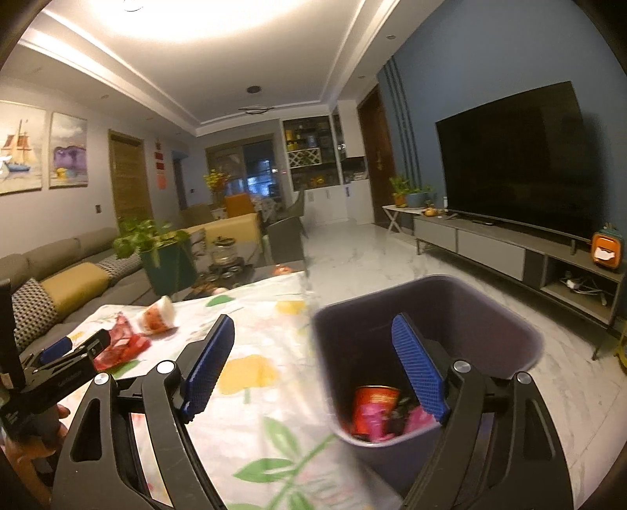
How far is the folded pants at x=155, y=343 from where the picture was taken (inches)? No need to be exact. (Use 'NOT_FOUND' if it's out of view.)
NOT_FOUND
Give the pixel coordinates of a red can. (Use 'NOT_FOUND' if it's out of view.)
x=381, y=395
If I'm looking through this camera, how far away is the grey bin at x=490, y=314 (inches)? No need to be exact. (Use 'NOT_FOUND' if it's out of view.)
9 inches
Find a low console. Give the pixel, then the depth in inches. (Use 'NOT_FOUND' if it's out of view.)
x=510, y=251, 42 inches
